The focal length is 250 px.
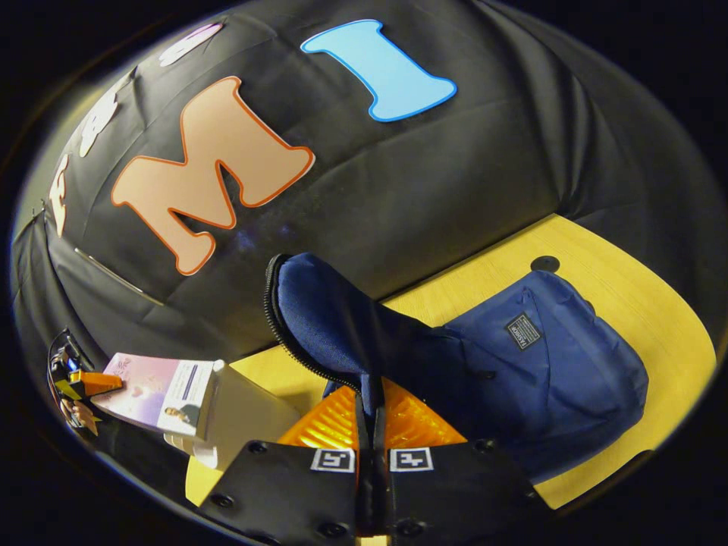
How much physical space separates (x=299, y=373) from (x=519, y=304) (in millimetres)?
427

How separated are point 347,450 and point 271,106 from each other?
0.410 metres

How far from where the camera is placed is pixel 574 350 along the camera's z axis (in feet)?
0.590

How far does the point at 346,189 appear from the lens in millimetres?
335

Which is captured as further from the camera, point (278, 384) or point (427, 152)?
point (278, 384)

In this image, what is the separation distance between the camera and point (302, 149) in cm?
29.5

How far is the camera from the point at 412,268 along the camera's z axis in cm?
42.6

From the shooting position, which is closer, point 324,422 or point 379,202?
point 324,422

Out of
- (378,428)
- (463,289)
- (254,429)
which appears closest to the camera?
(378,428)

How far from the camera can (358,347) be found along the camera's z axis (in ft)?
0.388

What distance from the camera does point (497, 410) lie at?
0.183m

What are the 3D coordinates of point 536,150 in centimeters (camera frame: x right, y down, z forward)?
(30.1, -25.1, 29.5)

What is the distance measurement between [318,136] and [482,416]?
43.8cm

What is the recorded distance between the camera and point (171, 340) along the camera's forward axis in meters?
0.511

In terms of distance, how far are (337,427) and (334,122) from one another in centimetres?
37.0

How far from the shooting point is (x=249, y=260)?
1.255 feet

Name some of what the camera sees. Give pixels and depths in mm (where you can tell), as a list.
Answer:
- black cloth wall (419, 167): 322 mm
- yellow wooden tabletop (616, 288)

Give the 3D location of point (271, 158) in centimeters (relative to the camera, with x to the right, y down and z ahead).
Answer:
(-13.4, -18.6, 29.5)
